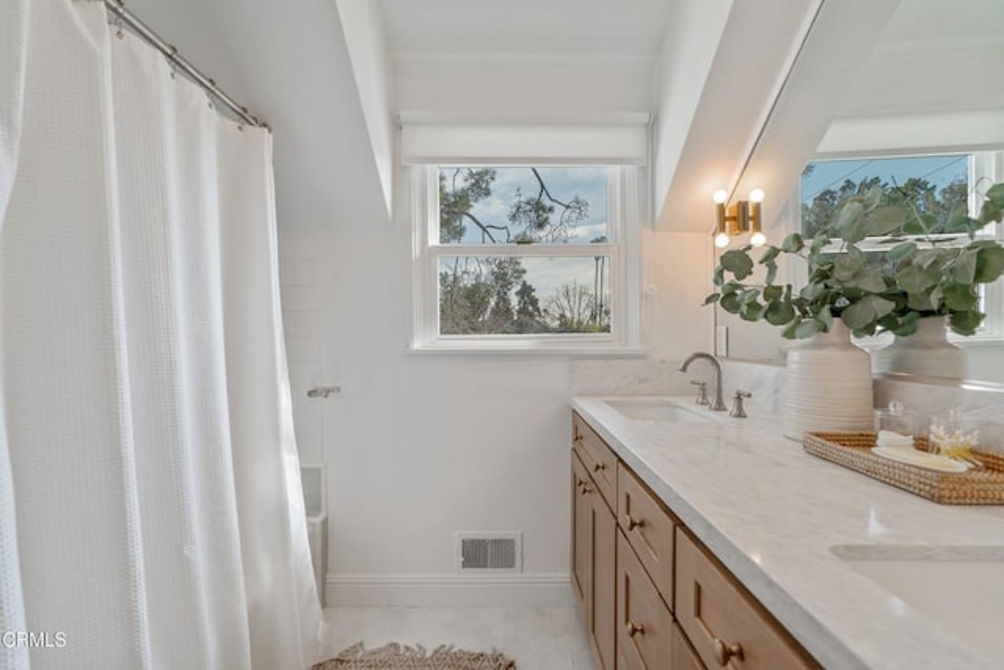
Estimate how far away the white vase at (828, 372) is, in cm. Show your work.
Endpoints: (833, 319), (832, 432)
True span ~ 26.2 cm
Span in the image = sqrt((833 - 832)**2 + (432 - 319)**2) = 113 px
Focal length ~ 450 px
Distance = focal length * true span / span in the image = 450 * 26.2 / 113 = 104.3 cm
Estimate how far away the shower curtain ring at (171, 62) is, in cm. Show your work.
Endpoints: (170, 46), (172, 77)
True span ~ 7.6 cm
Span in the image = sqrt((172 - 170)**2 + (77 - 46)**2) = 31 px
Distance = focal length * true span / span in the image = 450 * 7.6 / 31 = 110.3 cm
